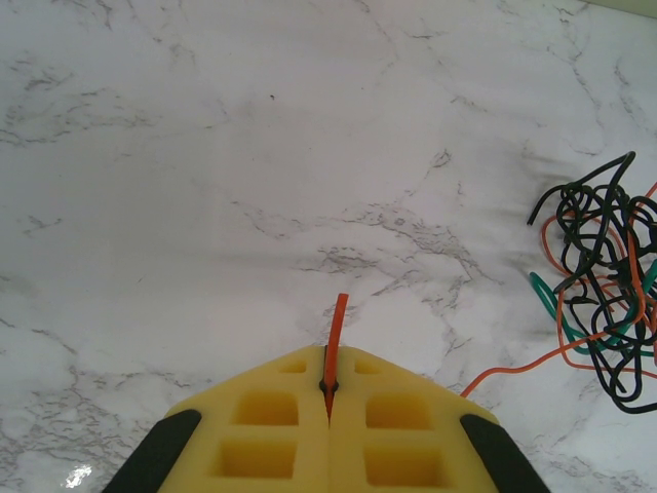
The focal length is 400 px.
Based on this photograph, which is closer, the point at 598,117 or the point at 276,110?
the point at 276,110

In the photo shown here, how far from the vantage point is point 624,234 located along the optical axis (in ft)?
0.729

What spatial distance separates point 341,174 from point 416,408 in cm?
15.2

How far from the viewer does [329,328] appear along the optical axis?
7.82 inches

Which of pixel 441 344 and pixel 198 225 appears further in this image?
pixel 441 344

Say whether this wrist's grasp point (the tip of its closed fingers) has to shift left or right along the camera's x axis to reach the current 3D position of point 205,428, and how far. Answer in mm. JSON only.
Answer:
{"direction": "left", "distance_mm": 19}

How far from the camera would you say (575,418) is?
23.4 cm

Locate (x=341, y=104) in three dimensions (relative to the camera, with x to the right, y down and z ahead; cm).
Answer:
(0.8, -7.4, 20.9)

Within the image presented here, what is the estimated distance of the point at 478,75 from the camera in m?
0.233

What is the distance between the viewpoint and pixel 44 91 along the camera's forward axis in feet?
0.568

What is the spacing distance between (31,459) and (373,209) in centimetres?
18.6

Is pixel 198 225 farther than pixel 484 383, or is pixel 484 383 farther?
pixel 484 383

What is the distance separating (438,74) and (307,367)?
201 millimetres

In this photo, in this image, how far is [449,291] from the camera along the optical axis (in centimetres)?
21.8

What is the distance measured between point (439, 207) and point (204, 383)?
149mm

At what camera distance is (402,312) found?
0.210 metres

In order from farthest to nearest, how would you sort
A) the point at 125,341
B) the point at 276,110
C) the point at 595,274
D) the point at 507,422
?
the point at 595,274
the point at 507,422
the point at 276,110
the point at 125,341

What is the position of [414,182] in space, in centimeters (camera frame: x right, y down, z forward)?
(4.7, -3.4, 21.7)

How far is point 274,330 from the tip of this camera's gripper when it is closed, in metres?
0.101

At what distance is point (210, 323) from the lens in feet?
0.605

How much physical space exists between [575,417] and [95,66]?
0.315 metres

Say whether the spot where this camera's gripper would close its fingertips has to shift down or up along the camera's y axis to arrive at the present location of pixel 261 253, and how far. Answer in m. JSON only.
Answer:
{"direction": "up", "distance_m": 0.026}

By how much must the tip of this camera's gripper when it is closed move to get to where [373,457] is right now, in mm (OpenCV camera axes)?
(6, 1, -37)

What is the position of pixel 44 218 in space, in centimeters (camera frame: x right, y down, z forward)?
(-12.1, -1.2, 17.0)

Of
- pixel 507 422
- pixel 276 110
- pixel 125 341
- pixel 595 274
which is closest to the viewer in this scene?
pixel 125 341

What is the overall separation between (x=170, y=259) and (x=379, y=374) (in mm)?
134

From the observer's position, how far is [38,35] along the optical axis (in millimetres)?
174
